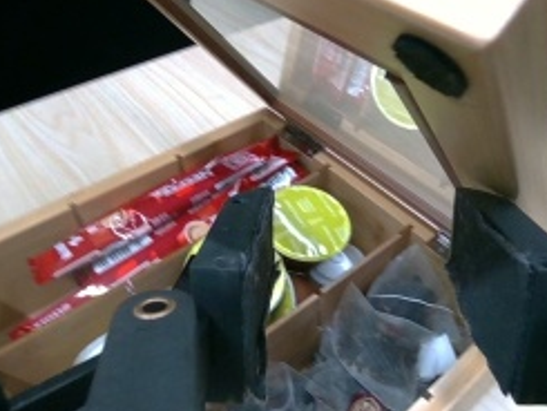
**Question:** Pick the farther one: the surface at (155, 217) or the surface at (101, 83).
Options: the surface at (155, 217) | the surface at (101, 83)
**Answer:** the surface at (101, 83)

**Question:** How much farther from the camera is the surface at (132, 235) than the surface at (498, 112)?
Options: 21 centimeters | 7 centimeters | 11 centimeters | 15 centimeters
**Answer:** 21 centimeters

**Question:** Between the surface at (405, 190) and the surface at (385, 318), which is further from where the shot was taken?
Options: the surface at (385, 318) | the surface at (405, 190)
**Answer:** the surface at (405, 190)

